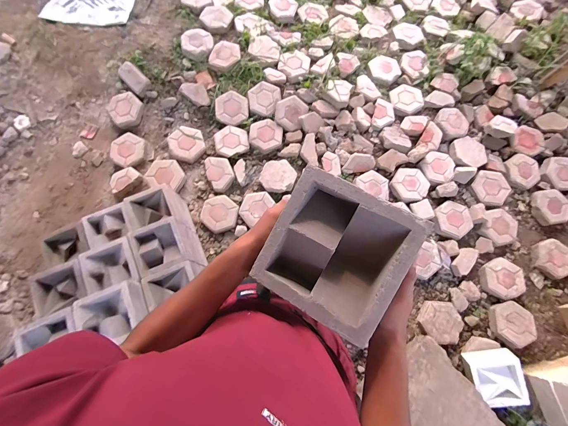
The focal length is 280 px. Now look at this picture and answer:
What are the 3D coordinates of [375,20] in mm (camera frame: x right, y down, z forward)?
(644, -1356, 1954)

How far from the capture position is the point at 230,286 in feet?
1.471

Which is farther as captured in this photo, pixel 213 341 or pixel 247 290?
pixel 247 290

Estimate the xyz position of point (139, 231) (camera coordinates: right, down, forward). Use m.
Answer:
(-0.606, 0.077, 1.166)

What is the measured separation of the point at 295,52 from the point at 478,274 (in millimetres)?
1744

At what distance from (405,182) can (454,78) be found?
2.680 ft

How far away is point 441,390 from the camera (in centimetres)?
120.4

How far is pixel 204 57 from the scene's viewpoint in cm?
174.4

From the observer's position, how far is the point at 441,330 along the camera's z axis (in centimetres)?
140.4

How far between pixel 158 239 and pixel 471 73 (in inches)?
82.54

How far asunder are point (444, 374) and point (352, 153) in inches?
46.86

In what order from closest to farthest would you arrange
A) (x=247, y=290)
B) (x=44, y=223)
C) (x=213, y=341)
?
(x=213, y=341) < (x=247, y=290) < (x=44, y=223)

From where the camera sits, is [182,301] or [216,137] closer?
[182,301]

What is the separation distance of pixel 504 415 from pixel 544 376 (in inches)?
10.79

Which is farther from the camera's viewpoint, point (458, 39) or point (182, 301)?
point (458, 39)

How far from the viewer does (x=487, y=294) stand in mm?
1494

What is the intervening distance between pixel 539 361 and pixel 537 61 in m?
1.809

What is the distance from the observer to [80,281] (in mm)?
1129

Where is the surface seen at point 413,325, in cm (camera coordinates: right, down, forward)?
(67.3, 58.3, 144.0)

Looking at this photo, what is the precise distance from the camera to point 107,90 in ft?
5.657

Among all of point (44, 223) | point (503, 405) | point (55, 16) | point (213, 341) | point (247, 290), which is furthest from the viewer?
point (55, 16)

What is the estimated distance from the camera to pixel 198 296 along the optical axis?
0.428m

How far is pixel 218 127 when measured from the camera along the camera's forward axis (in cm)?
175.1
